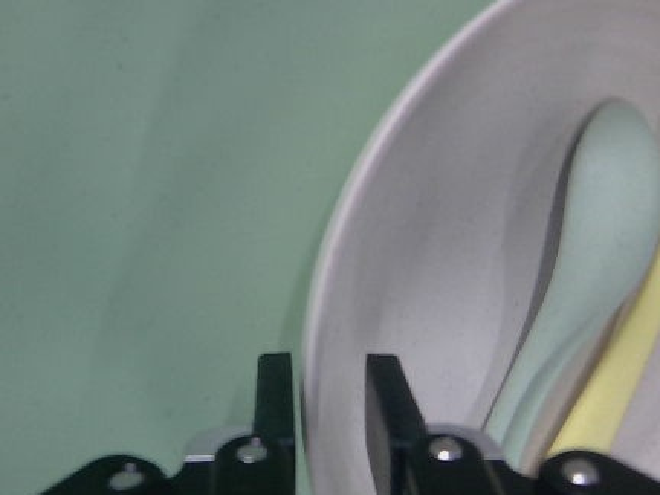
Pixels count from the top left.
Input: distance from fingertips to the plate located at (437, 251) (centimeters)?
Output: around 5.2 centimeters
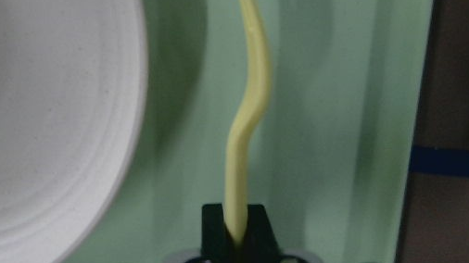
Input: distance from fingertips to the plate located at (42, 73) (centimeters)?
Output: around 9.9 centimeters
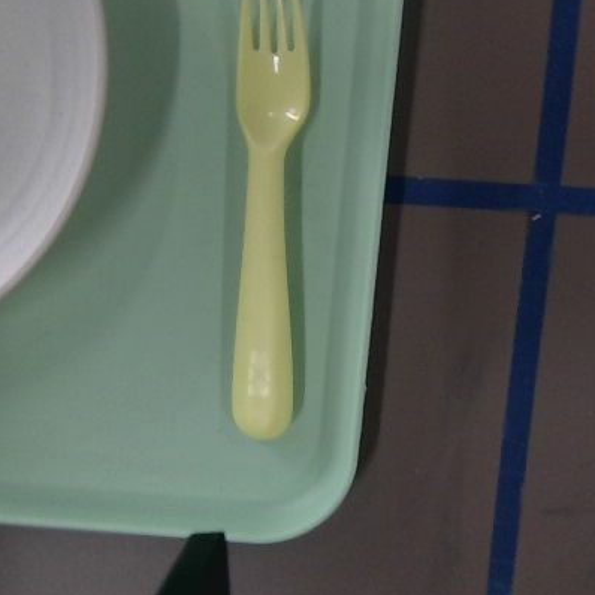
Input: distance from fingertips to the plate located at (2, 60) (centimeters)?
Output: around 21.1 centimeters
